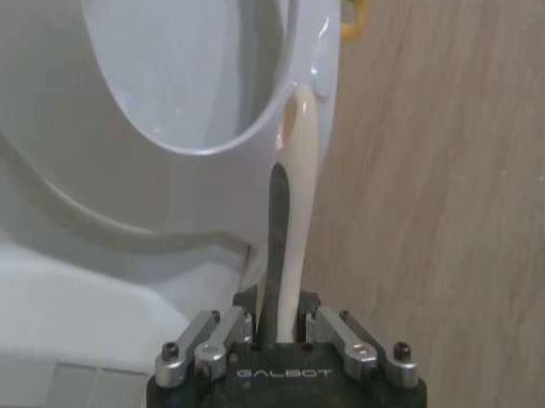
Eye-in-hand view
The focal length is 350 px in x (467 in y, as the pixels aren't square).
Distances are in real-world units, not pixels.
Between the point at column 503, row 404 and the point at column 91, row 141, how far is it? Write numbers in words. -> Twenty-three inches
Between the point at column 334, row 204 and the point at column 315, row 329, how far is it? Write numbers in words. -> Twenty-four inches
Between the point at column 217, row 360 and the point at column 165, row 257, how far is it? Write numbers in words. -> Ten inches
Is the point at column 217, row 360 nearer than 3 inches to the camera or not? -> Nope
Tell me which of the point at column 165, row 257 and the point at column 315, row 329 sits nearer to the lens. -> The point at column 315, row 329
